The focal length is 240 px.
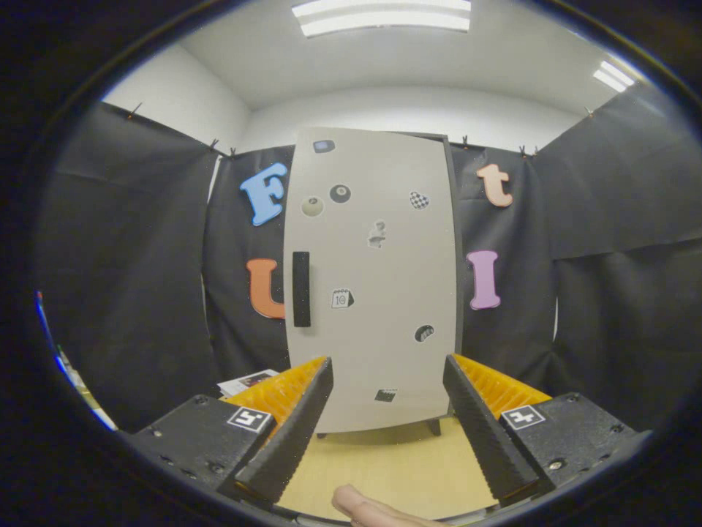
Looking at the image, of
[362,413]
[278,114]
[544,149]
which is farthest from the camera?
[278,114]

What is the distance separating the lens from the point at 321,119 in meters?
1.492

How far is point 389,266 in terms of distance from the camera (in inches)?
16.89

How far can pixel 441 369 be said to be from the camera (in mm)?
418

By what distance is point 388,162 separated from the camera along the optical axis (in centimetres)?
44.7

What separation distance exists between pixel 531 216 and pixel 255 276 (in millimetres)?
1359

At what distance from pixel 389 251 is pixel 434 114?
60.04 inches

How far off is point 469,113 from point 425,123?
1.258ft

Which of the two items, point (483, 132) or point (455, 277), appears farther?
point (483, 132)

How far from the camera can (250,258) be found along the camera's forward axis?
1052 mm

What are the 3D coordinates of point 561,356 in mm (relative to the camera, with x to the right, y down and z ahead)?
(984, 506, 716)

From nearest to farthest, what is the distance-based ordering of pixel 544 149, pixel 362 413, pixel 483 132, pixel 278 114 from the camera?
pixel 362 413
pixel 544 149
pixel 483 132
pixel 278 114

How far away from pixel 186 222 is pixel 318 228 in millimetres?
945

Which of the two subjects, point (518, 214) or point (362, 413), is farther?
point (518, 214)

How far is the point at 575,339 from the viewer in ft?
2.131

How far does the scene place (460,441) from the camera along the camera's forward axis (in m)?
0.406

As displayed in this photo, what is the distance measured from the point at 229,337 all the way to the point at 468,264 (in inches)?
46.34

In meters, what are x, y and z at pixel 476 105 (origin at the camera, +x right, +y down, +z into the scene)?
(0.883, -1.410, 1.236)

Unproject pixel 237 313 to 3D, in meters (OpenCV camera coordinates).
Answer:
(-0.542, 0.260, 1.019)

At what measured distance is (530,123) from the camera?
112.0cm

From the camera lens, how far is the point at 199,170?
101.0cm

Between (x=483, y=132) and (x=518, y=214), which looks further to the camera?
(x=483, y=132)

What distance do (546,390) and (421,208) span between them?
125.6cm
